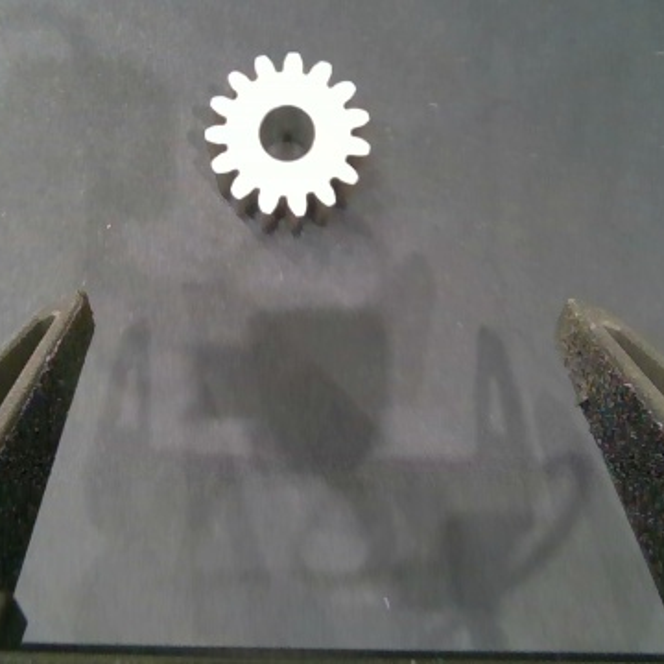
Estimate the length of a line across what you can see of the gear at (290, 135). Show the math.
True span ≈ 3.9 cm
Opposite edges: (215, 98), (349, 164)
Span in pixels = √((349 - 215)² + (164 - 98)²) = 149 px
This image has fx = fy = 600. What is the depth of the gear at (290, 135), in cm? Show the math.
Distance = focal length · true span / span in pixels = 600 · 3.9 / 149 = 15.7 cm
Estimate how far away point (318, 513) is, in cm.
17.9
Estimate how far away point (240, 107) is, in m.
0.15
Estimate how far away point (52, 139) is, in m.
0.18
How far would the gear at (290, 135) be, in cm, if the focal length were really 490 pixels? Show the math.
Distance = focal length · true span / span in pixels = 490 · 3.9 / 149 = 12.8 cm
